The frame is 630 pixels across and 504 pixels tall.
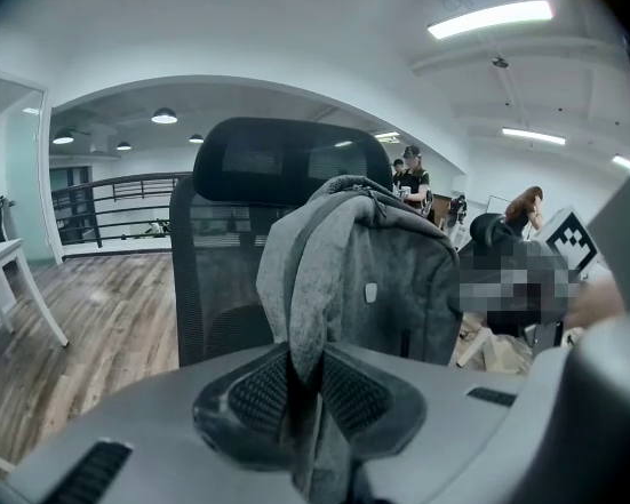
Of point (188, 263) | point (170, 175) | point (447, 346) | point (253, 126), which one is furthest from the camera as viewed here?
point (170, 175)

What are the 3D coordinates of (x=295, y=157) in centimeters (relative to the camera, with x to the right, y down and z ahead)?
(-3.5, -17.9, 29.9)

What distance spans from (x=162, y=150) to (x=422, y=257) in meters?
6.997

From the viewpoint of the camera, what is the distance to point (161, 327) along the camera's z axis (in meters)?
0.939

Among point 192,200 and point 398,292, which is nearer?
point 398,292

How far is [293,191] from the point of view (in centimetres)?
32.5

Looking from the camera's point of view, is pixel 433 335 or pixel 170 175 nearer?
pixel 433 335

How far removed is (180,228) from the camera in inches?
12.33

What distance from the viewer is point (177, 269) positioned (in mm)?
314

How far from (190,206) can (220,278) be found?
0.560 feet

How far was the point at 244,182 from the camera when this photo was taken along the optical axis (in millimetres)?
293

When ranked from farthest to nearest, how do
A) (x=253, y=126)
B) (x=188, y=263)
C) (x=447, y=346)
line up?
(x=188, y=263) → (x=253, y=126) → (x=447, y=346)

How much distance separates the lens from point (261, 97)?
11.227 ft

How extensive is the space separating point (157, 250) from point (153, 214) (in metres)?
0.690

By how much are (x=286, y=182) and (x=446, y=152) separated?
4951 mm

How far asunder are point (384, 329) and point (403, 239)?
0.106m

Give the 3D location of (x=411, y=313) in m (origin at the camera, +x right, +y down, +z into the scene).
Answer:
(0.118, 0.075, 0.190)

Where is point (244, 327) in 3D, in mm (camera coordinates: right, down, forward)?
(-146, 157, 323)

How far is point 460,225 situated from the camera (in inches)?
146.71

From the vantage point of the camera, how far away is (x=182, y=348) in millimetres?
295

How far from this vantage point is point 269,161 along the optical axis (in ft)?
0.954

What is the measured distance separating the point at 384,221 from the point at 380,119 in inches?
129.82

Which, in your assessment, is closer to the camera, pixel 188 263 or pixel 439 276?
pixel 439 276
